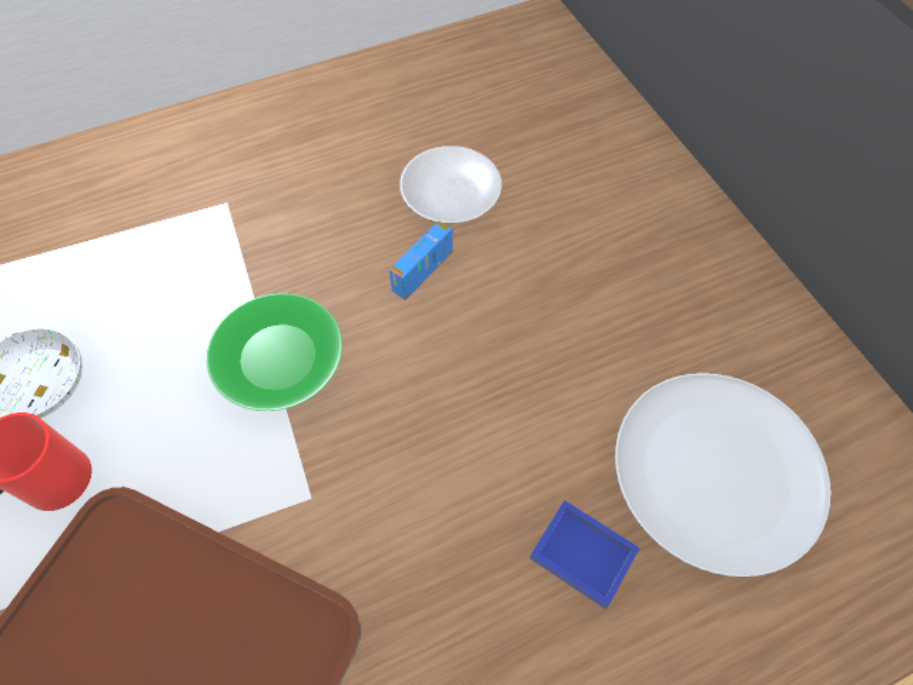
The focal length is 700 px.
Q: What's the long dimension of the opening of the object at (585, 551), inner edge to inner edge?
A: 7 centimeters
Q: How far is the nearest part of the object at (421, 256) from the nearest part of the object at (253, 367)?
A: 8 centimeters
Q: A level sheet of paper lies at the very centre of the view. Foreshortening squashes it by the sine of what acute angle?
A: 60 deg
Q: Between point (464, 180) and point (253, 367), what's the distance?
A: 38 centimeters
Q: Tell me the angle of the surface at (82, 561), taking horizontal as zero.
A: 0 deg
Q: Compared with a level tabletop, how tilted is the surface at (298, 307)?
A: 29 deg
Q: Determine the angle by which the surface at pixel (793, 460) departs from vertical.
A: 76 deg
